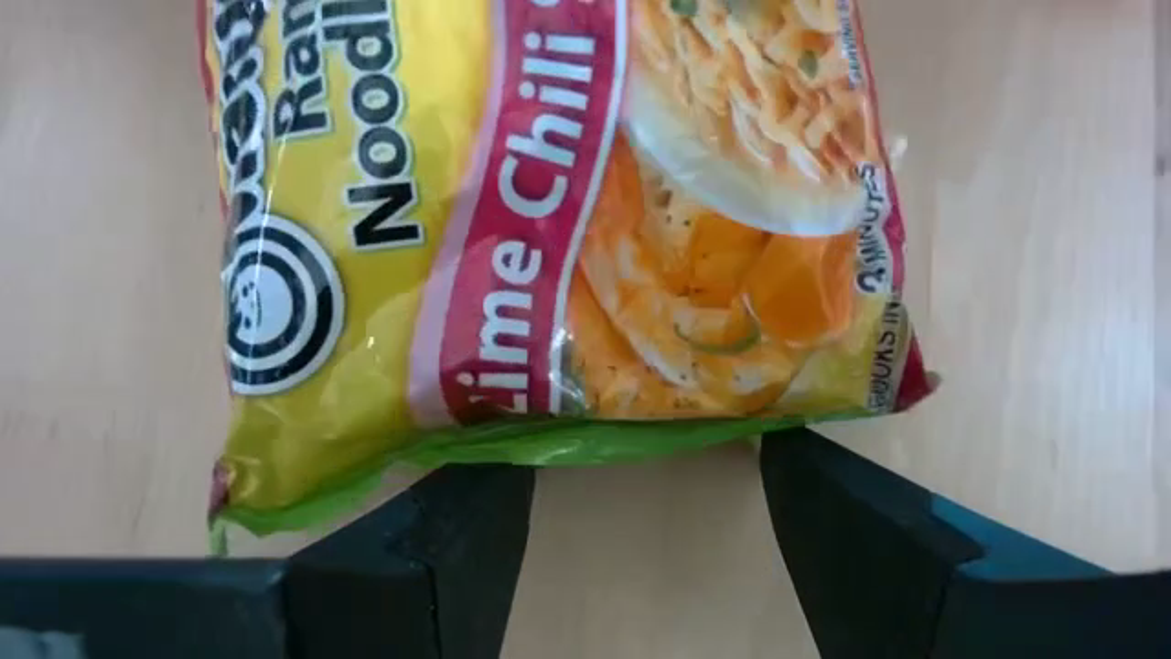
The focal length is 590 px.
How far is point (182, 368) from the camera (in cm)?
11.3
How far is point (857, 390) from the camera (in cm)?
8.5
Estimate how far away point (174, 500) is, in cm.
10.9
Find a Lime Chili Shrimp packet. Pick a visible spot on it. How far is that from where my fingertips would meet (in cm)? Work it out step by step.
Where the fingertips would meet: at (645, 439), depth ≈ 11.0 cm
Lime Chili Shrimp packet: at (558, 189), depth ≈ 7.9 cm
Forward = object depth − fingertip depth = 7.9 − 11.0 = -3.1 cm
Right of the fingertips ≈ -1.4 cm
Down from the fingertips ≈ -3.9 cm
Straight-line distance = √(forward² + right² + down²) = √((-3.1)² + (-1.4)² + (-3.9)²) = 5.2 cm
